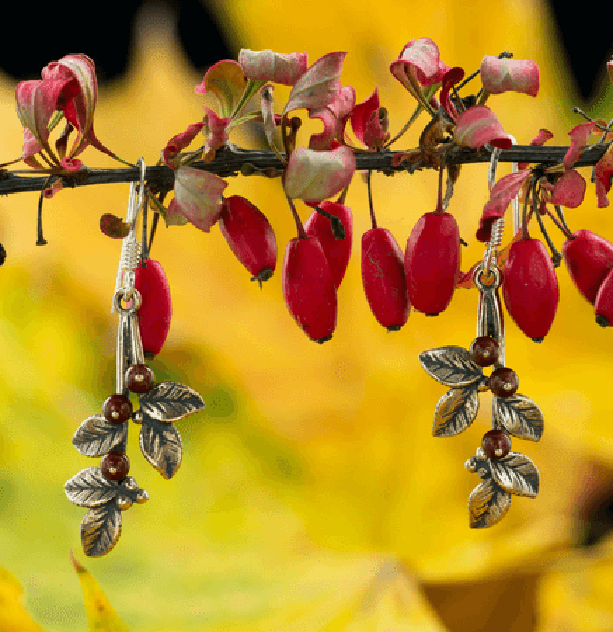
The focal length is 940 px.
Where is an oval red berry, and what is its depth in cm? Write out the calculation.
Position in the image: (385, 278)
Edges: (375, 228), (394, 330)
Size in pixels = sqrt((394 - 375)^2 + (330 - 228)^2) = 104 px
Actual size: about 1.2 cm
Depth = focal length * actual size / size in pixels = 940 * 1.2 / 104 = 10.8 cm
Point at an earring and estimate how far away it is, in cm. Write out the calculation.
Position in the image: (118, 412)
Edges: (107, 552), (143, 162)
Size in pixels = sqrt((143 - 107)^2 + (552 - 162)^2) = 392 px
Actual size: about 4.4 cm
Depth = focal length * actual size / size in pixels = 940 * 4.4 / 392 = 10.6 cm
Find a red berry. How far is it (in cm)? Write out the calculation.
Position in the image: (310, 288)
Edges: (299, 238), (321, 341)
Size in pixels = sqrt((321 - 299)^2 + (341 - 238)^2) = 105 px
Actual size: about 1.2 cm
Depth = focal length * actual size / size in pixels = 940 * 1.2 / 105 = 10.7 cm
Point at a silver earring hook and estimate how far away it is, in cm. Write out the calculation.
Position in the image: (131, 239)
Edges: (114, 311), (142, 159)
Size in pixels = sqrt((142 - 114)^2 + (311 - 159)^2) = 155 px
Actual size: about 1.8 cm
Depth = focal length * actual size / size in pixels = 940 * 1.8 / 155 = 10.9 cm
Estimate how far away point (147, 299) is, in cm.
10.9
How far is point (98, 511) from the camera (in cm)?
10.5
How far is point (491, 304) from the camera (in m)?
0.111
